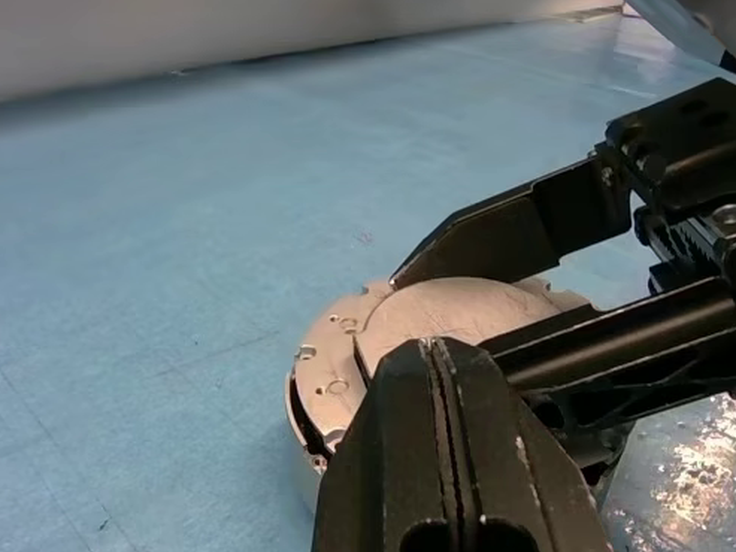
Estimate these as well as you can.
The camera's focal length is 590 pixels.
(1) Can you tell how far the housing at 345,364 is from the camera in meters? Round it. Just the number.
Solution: 0.15
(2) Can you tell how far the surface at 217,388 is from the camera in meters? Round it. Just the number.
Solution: 0.21
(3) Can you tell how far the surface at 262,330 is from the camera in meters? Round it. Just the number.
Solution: 0.24
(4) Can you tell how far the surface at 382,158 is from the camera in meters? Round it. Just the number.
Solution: 0.40
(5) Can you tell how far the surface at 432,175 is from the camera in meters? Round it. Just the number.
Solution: 0.38
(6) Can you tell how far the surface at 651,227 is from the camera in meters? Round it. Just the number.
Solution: 0.14
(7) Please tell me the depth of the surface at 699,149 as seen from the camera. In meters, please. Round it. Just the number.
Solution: 0.12
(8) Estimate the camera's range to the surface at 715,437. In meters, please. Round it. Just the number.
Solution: 0.20
